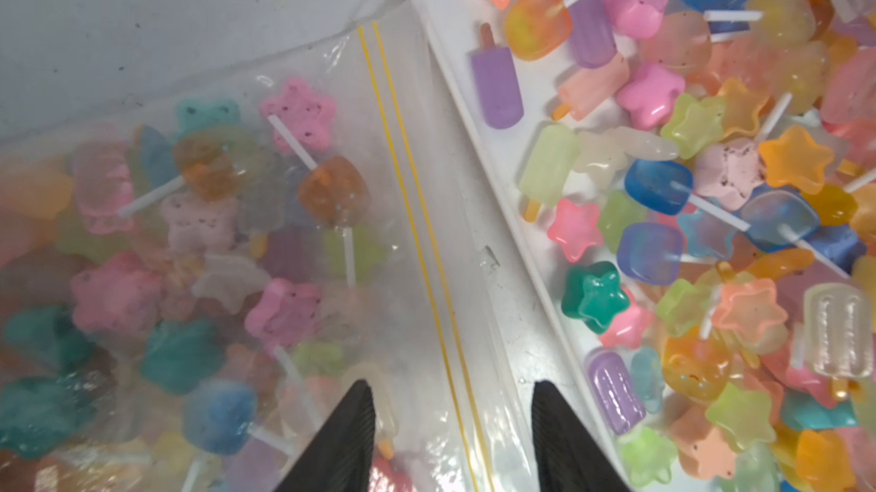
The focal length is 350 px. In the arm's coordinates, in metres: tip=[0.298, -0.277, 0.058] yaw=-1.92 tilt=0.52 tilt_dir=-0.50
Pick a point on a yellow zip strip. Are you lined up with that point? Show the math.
Yellow zip strip: pixel (412, 219)
Going straight down, the gripper lands at: (451, 350)
Offset right in the image ≈ -0.015 m
Offset up in the image ≈ 0.047 m
Image right, in the arm's axes = (cos(yaw), sin(yaw)) = (cos(-1.92), sin(-1.92)) = (-0.342, -0.940)
Image up, in the arm's axes = (-sin(yaw), cos(yaw)) = (0.940, -0.342)
Move = offset right × image right + offset up × image up = -0.015 × (-0.342, -0.940) + 0.047 × (0.940, -0.342) = (0.049, -0.002) m
Target = tip + move = (0.298, -0.277) + (0.049, -0.002) = (0.347, -0.279) m
Length of the move = √(0.049² + (-0.002)²) = 0.049 m
Lined up (within 0.02 m)? 0.049 ≥ 0.02, so no
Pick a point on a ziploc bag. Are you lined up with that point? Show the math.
Ziploc bag: pixel (178, 331)
Going straight down, the gripper lands at: (451, 350)
Offset right in the image ≈ -0.087 m
Offset up in the image ≈ 0.014 m
Image right, in the arm's axes = (cos(yaw), sin(yaw)) = (cos(-1.92), sin(-1.92)) = (-0.342, -0.940)
Image up, in the arm's axes = (-sin(yaw), cos(yaw)) = (0.940, -0.342)
Move = offset right × image right + offset up × image up = -0.087 × (-0.342, -0.940) + 0.014 × (0.940, -0.342) = (0.043, 0.077) m
Target = tip + move = (0.298, -0.277) + (0.043, 0.077) = (0.341, -0.200) m
Length of the move = √(0.043² + 0.077²) = 0.088 m
Lined up (within 0.02 m)? 0.088 ≥ 0.02, so no
